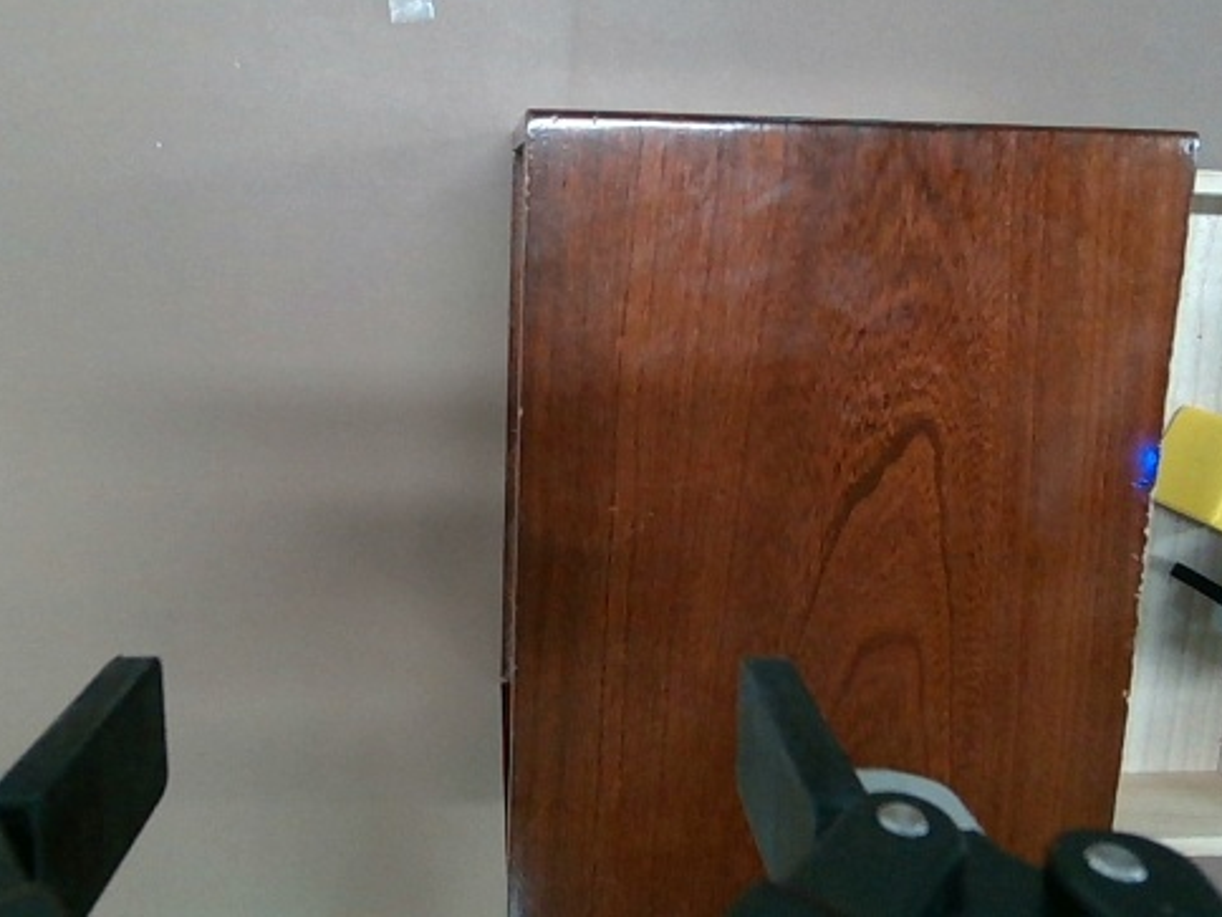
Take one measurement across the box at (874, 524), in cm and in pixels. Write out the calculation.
Real size ~ 25.7 cm
Edge pixels: (509, 512), (1145, 533)
Apparent size = sqrt((1145 - 509)**2 + (533 - 512)**2) = 636 px
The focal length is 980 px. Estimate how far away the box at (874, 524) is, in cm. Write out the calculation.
Distance = focal length * real size / apparent size = 980 * 25.7 / 636 = 39.6 cm
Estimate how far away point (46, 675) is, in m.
0.600
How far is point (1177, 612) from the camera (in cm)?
49.8
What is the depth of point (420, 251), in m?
0.572
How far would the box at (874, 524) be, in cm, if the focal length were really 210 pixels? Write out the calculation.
Distance = focal length * real size / apparent size = 210 * 25.7 / 636 = 8.5 cm
